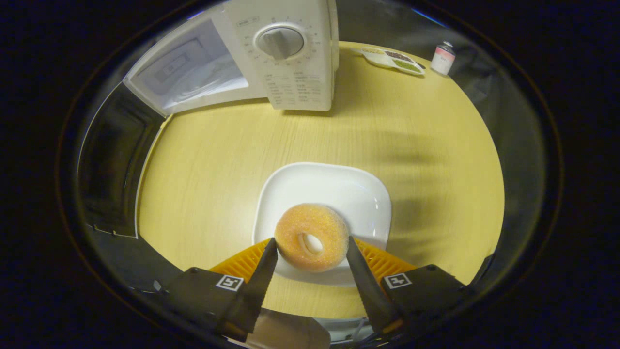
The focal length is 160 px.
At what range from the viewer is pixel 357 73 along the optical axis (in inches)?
8.90

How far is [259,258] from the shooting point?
10.0 cm

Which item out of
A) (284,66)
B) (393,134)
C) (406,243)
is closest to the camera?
(284,66)

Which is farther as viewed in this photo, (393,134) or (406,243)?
(393,134)

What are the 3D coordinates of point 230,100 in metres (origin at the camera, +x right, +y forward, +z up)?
(-0.145, 0.217, 0.159)

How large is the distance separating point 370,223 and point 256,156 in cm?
16.9

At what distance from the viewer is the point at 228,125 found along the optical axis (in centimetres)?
22.3

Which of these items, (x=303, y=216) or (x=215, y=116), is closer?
(x=303, y=216)

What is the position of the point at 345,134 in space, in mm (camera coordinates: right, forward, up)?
(45, 190, 64)

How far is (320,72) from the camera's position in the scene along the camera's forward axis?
124 millimetres

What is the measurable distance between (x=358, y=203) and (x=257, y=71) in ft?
0.67

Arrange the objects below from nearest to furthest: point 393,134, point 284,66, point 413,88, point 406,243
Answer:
point 284,66, point 406,243, point 393,134, point 413,88

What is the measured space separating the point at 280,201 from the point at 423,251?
0.632 ft

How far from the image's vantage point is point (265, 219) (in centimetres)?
16.7

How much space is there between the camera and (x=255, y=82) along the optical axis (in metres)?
0.17

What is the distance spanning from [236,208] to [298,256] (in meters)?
0.11

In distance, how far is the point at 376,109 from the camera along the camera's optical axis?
196mm

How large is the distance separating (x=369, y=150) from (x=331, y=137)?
0.171 feet

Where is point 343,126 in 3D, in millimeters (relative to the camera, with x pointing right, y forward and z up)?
(43, 194, 79)

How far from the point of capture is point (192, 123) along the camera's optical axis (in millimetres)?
243

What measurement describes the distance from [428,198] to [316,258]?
0.512ft

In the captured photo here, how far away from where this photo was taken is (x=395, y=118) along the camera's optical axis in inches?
7.40

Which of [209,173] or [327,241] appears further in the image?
[209,173]
